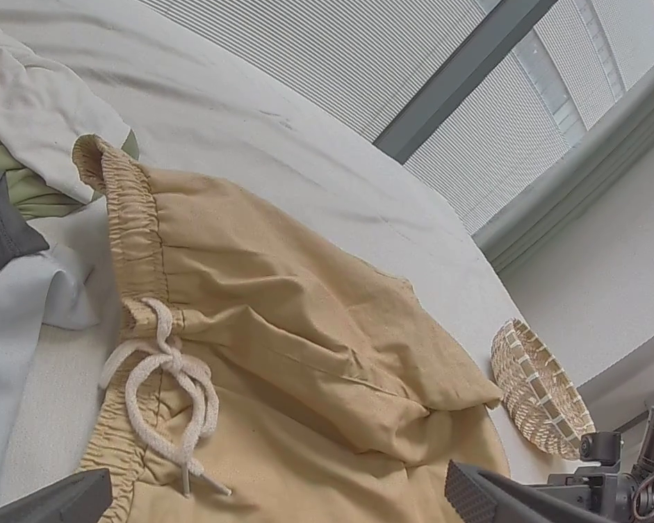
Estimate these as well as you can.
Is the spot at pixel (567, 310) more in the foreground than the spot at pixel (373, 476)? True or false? false
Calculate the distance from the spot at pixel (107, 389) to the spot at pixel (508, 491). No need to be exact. I get 19 cm.
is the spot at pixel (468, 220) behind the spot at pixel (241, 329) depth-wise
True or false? true
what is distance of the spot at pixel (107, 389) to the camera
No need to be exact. Its depth is about 17 cm.
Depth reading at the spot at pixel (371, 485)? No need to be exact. Its depth is about 24 cm.
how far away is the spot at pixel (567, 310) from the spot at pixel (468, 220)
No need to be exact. Looks like 71 cm.
